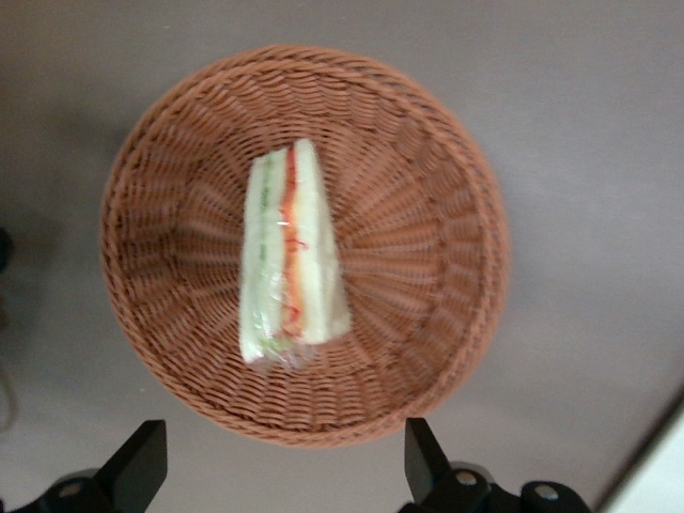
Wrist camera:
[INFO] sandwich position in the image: (286,258)
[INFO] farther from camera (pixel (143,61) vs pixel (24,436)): pixel (24,436)
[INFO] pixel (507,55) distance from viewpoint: 11.7 inches
